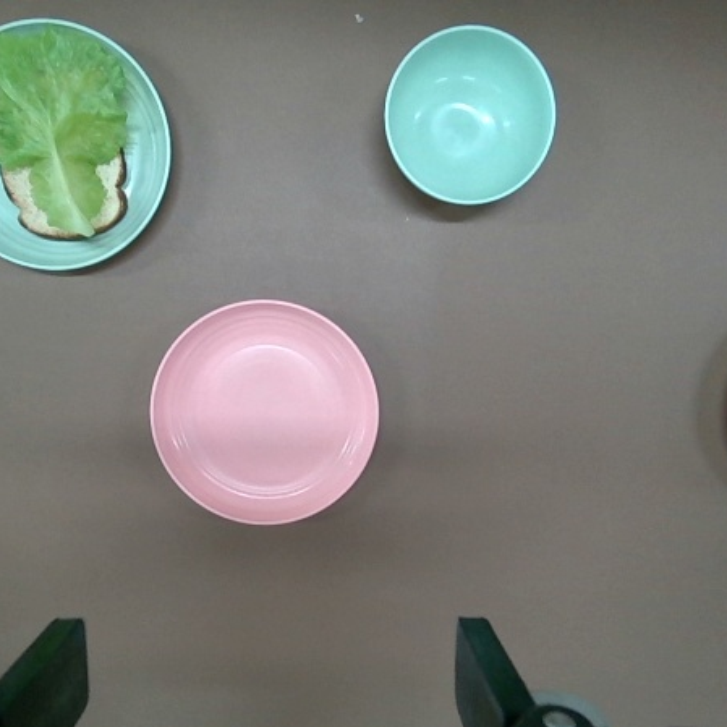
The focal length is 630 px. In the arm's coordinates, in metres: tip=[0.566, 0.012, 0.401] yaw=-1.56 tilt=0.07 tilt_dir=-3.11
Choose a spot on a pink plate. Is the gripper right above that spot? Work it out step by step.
Pink plate: at (263, 405)
Going straight down, the gripper lands at: (301, 392)
Offset right in the picture ≈ -0.034 m
Offset up in the picture ≈ -0.012 m
Picture right, in the arm's axes = (cos(yaw), sin(yaw)) = (cos(-1.56), sin(-1.56)) = (0.011, -1.000)
Picture up, in the arm's axes = (-sin(yaw), cos(yaw)) = (1.000, 0.011)
Move = offset right × picture right + offset up × picture up = -0.034 × (0.011, -1.000) + (-0.012) × (1.000, 0.011) = (-0.012, 0.034) m
Target = tip + move = (0.566, 0.012) + (-0.012, 0.034) = (0.554, 0.046) m
Distance to move = √((-0.012)² + 0.034²) = 0.036 m
Lined up (within 0.02 m)? 0.036 ≥ 0.02, so no
